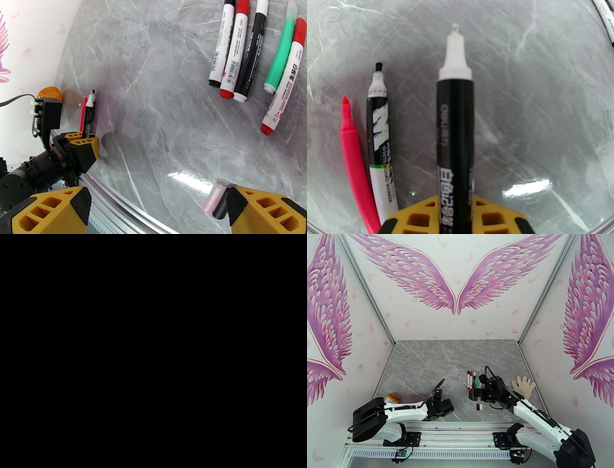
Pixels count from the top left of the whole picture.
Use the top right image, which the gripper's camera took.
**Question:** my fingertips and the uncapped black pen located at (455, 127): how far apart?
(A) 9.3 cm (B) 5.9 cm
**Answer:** (B) 5.9 cm

